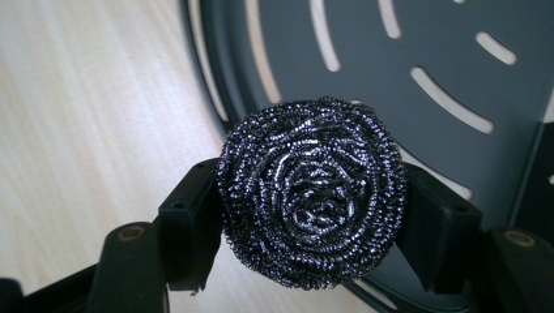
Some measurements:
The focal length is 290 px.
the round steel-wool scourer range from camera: 0.066 m
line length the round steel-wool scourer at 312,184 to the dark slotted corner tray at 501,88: 0.159 m
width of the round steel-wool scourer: 0.045 m
